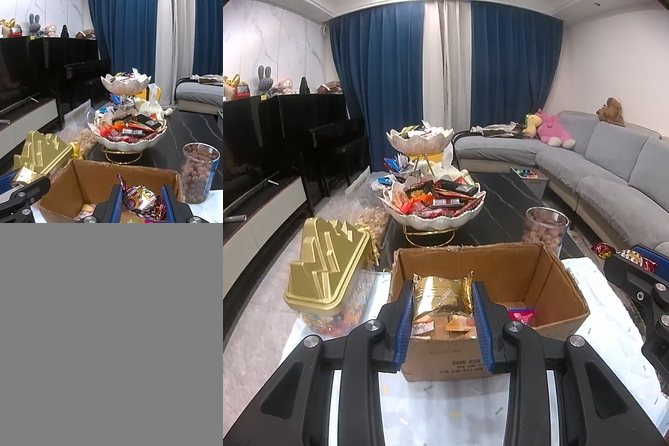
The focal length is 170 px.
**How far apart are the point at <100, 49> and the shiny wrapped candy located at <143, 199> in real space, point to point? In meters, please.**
Approximately 2.98 m.

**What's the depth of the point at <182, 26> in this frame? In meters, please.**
Approximately 2.20 m.

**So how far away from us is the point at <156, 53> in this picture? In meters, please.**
Approximately 2.40 m.

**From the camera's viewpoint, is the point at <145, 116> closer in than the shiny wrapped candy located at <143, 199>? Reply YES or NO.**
NO.

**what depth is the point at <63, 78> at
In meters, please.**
Approximately 1.72 m.

